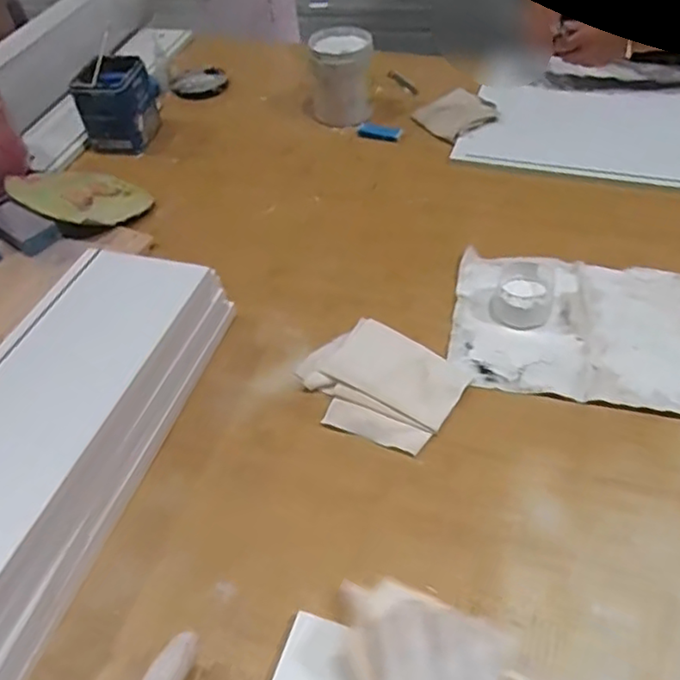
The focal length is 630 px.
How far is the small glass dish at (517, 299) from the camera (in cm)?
69.9
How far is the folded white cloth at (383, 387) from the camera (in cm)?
64.1
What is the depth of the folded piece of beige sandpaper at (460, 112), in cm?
99.7
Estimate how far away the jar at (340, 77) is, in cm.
101.3
